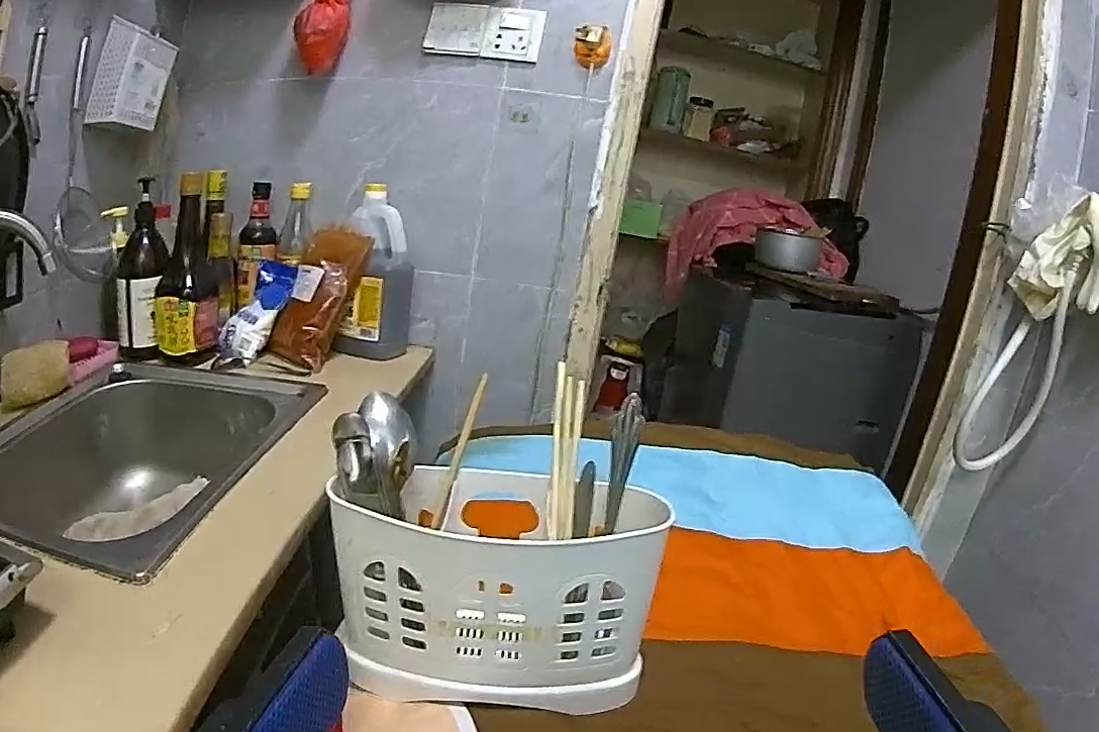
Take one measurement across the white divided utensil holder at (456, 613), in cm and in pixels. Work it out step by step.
Real span ≈ 17.2 cm
Edges: (339, 576), (650, 601)
Span in pixels = √((650 - 339)² + (601 - 576)²) = 312 px
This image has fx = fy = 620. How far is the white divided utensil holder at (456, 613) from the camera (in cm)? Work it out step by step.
Distance from the camera = focal length × real span / span in pixels = 620 × 17.2 / 312 = 34.2 cm
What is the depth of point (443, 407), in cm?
98.3
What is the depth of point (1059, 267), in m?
0.76
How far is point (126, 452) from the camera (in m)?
0.66
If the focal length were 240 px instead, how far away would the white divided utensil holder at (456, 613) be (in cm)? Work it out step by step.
Distance from the camera = focal length × real span / span in pixels = 240 × 17.2 / 312 = 13.2 cm
